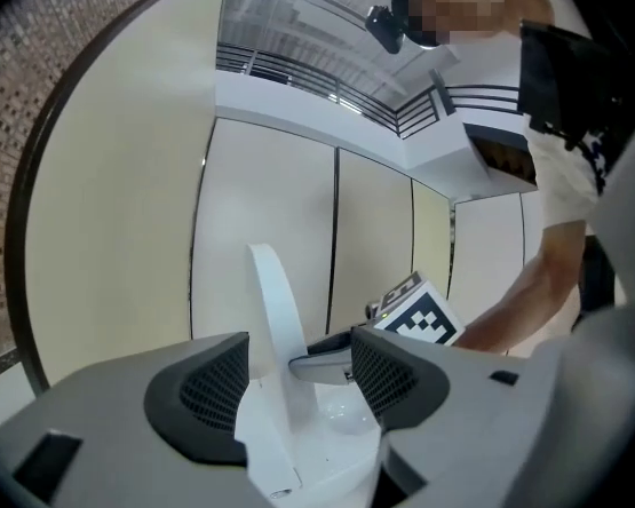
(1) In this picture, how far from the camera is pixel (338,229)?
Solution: approx. 1200 millimeters
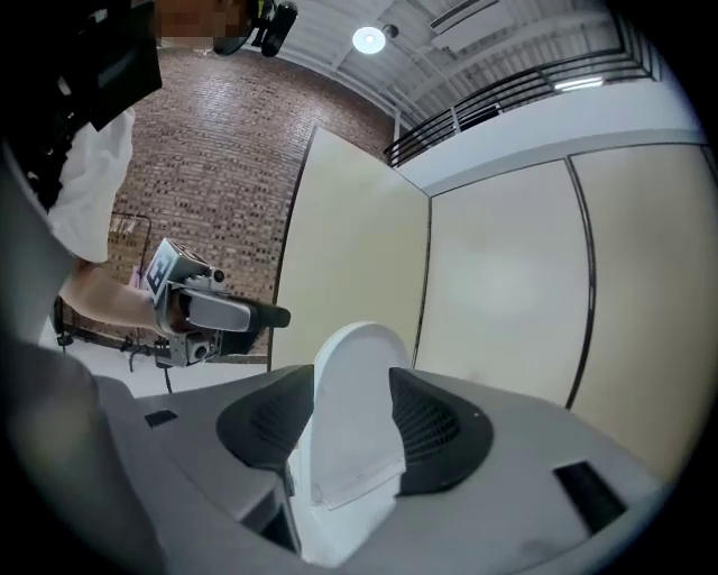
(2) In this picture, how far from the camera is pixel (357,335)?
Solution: approx. 430 millimeters
